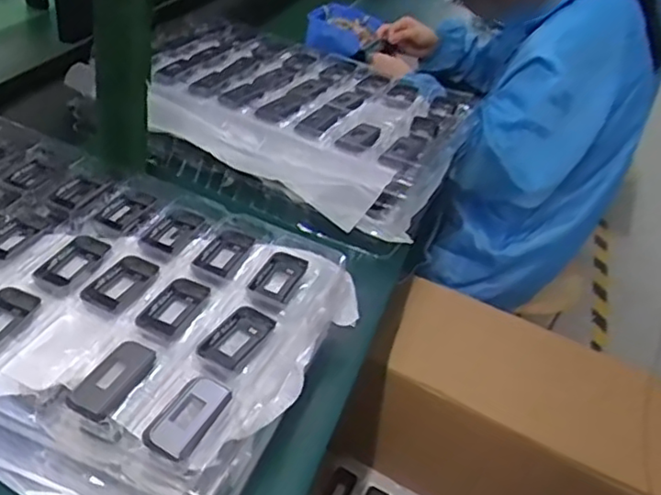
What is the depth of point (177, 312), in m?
0.55
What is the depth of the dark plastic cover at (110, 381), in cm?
48.6
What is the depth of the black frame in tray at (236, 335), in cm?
53.9
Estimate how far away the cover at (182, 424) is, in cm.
46.7
